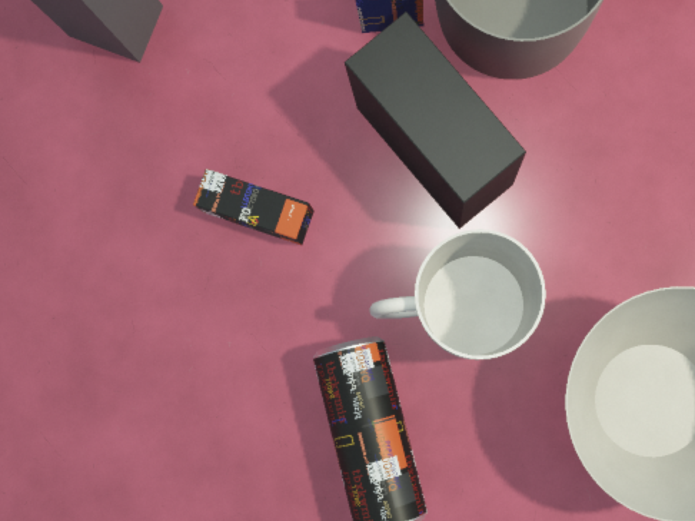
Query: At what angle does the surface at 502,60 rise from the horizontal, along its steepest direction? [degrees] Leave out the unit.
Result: 88
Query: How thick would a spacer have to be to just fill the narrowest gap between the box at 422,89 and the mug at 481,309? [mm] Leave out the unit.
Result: 17
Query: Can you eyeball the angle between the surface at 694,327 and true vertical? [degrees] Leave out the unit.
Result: 26
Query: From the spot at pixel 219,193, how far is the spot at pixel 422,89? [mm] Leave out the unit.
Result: 170
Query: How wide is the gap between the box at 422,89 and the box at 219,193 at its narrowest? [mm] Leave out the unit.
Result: 76
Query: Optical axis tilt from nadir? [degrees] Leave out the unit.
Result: 11
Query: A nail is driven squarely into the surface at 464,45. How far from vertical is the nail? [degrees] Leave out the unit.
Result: 87
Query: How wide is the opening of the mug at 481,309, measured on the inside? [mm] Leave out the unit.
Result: 80
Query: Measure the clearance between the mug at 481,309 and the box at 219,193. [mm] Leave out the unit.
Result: 78
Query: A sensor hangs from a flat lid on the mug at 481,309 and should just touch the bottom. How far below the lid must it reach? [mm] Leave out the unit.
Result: 79
